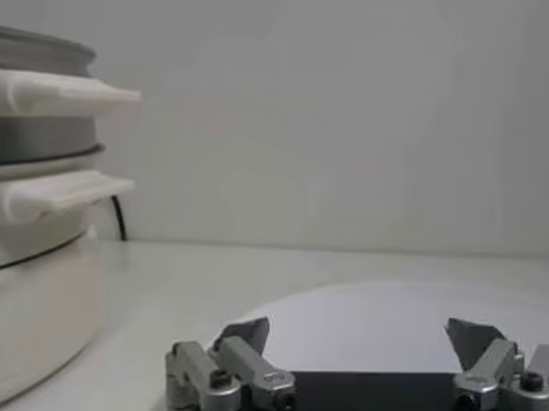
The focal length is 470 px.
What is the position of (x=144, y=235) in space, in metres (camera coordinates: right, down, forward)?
(-0.173, 0.041, 0.661)

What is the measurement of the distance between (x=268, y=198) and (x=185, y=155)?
0.394 feet

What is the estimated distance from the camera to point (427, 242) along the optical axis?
58.4cm

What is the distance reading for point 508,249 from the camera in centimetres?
56.8

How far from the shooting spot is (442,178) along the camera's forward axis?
56.3 centimetres

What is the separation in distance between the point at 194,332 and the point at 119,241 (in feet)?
0.99

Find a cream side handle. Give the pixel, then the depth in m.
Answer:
[53, 96], 0.270 m

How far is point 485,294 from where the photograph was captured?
0.41m

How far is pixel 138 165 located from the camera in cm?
64.1

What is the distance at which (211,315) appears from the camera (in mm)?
437

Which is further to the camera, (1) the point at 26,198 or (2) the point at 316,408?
(1) the point at 26,198

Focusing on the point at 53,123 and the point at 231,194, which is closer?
the point at 53,123

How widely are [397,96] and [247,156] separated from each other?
202mm

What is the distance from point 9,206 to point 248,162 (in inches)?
14.02

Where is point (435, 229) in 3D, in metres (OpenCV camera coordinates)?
(0.205, 0.031, 0.579)

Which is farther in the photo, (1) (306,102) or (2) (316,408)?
(1) (306,102)

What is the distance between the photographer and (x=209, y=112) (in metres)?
0.61

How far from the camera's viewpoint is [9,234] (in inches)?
11.57
